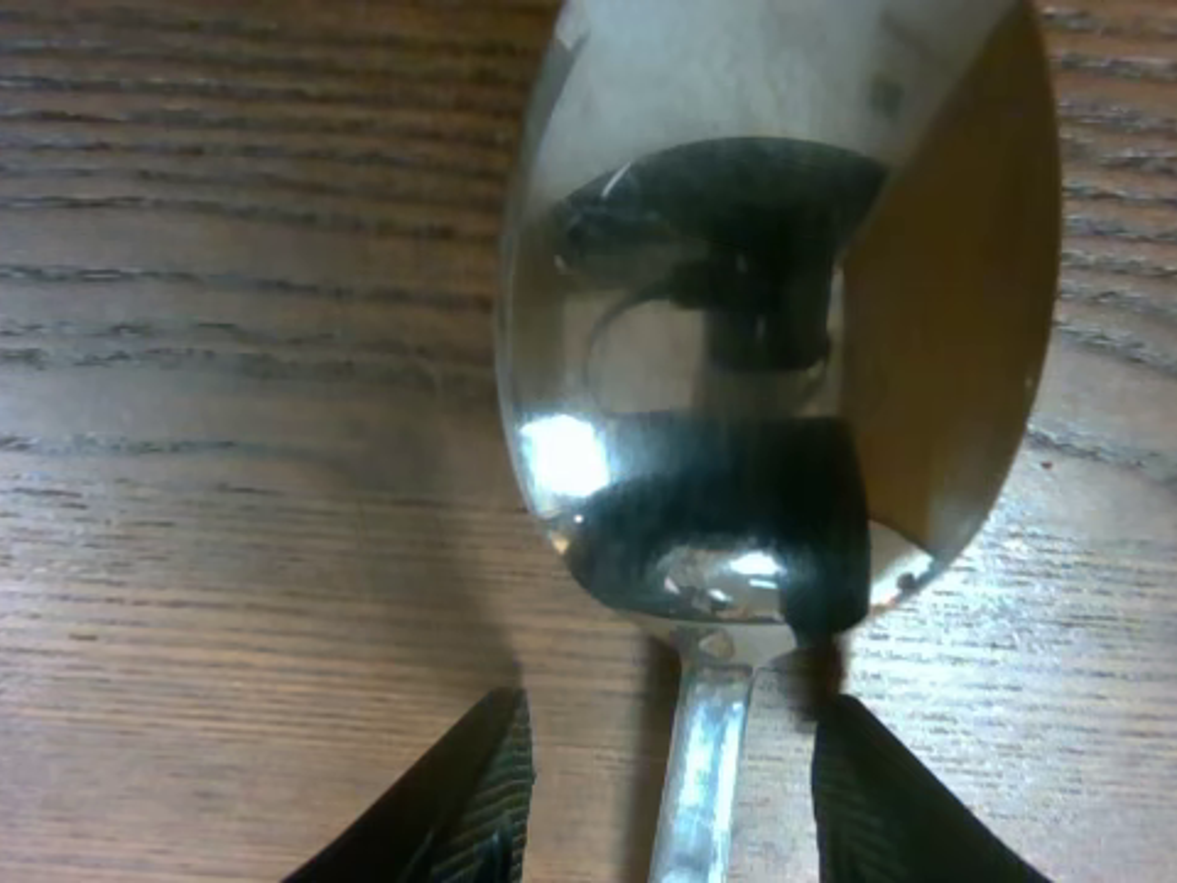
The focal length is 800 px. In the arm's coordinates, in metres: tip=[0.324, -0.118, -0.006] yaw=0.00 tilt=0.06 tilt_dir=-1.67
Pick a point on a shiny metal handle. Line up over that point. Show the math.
Shiny metal handle: at (714, 685)
Going straight down, the gripper lands at: (661, 710)
Gap right in the image ≈ 0.006 m
Gap up in the image ≈ 0.007 m
Image right, in the arm's axes = (cos(yaw), sin(yaw)) = (cos(0.00), sin(0.00)) = (1.000, 0.000)
Image up, in the arm's axes = (-sin(yaw), cos(yaw)) = (0.000, 1.000)
Move = gap right × image right + gap up × image up = 0.006 × (1.000, 0.000) + 0.007 × (0.000, 1.000) = (0.006, 0.007) m
Target = tip + move = (0.324, -0.118) + (0.006, 0.007) = (0.330, -0.111) m
Distance to move = √(0.006² + 0.007²) = 0.009 m
Lined up before the move (within 0.02 m)? 0.009 < 0.02, so yes
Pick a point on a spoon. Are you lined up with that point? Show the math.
Spoon: at (785, 209)
Going straight down, the gripper lands at: (661, 710)
Gap right in the image ≈ 0.010 m
Gap up in the image ≈ 0.062 m
Image right, in the arm's axes = (cos(yaw), sin(yaw)) = (cos(0.00), sin(0.00)) = (1.000, 0.000)
Image up, in the arm's axes = (-sin(yaw), cos(yaw)) = (0.000, 1.000)
Move = gap right × image right + gap up × image up = 0.010 × (1.000, 0.000) + 0.062 × (0.000, 1.000) = (0.010, 0.062) m
Target = tip + move = (0.324, -0.118) + (0.010, 0.062) = (0.334, -0.056) m
Distance to move = √(0.010² + 0.062²) = 0.063 m
Lined up (within 0.02 m)? 0.063 ≥ 0.02, so no
